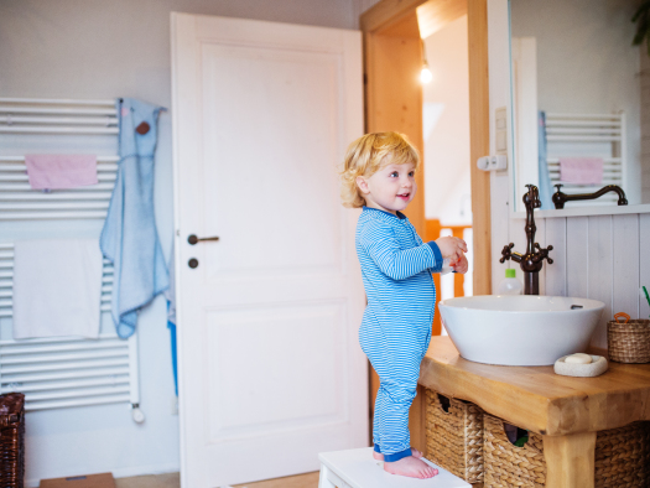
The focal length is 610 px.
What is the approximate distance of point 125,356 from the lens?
263 cm

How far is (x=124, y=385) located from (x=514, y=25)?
2065 mm

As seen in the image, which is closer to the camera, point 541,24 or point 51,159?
point 541,24

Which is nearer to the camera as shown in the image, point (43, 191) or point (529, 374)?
point (529, 374)

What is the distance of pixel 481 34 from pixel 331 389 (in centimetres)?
154

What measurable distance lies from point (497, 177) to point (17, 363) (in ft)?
6.56

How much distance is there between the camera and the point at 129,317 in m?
2.59

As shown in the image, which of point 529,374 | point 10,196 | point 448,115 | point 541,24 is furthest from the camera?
point 448,115

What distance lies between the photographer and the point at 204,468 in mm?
2450

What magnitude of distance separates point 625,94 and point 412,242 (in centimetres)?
63

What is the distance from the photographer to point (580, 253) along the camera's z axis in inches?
64.3

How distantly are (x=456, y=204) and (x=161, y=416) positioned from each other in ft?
13.2

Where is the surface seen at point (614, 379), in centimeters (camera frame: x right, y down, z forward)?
(58, 27, 123)

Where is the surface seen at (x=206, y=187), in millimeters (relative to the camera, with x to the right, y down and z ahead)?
(-479, -227, 2469)

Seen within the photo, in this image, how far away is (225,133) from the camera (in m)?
2.50

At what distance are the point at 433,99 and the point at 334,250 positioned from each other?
2873 mm

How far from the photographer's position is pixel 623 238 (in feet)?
4.95

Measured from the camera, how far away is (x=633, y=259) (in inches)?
58.6

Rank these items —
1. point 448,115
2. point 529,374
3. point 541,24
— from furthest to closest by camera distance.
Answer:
point 448,115 > point 541,24 > point 529,374

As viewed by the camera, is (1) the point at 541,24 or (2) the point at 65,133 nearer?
(1) the point at 541,24

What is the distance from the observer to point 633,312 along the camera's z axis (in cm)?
149

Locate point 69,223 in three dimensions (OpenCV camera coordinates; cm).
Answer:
(-107, -9, 258)

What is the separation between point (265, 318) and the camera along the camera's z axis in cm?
254
